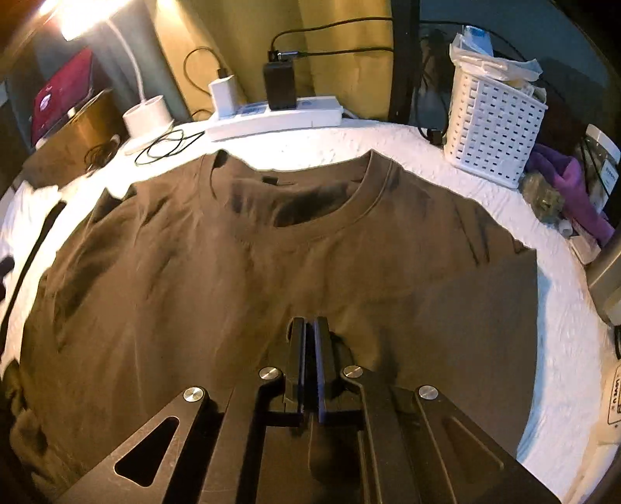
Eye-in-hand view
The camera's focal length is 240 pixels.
[request] The spot at (189, 346) is less than 5 centimetres from camera, true?
[reply] no
[request] Work out how far the spot at (189, 346) is from the spot at (319, 299).
[reply] approx. 8.4 centimetres
[request] Which lies at a shorter distance from the camera: the spot at (240, 263) or the spot at (275, 138)?
[reply] the spot at (240, 263)
[request] How much distance separates the camera from the spot at (167, 376)?
[reply] approx. 11.4 centimetres
[request] How far does the spot at (318, 265) lie from the point of view of this shot?
[reply] approx. 15.1 centimetres
[request] What distance separates the spot at (151, 389) from the camera?
[reply] approx. 10.9 centimetres
[request] Depth estimate for the spot at (319, 299), please.
[reply] approx. 13.7 centimetres
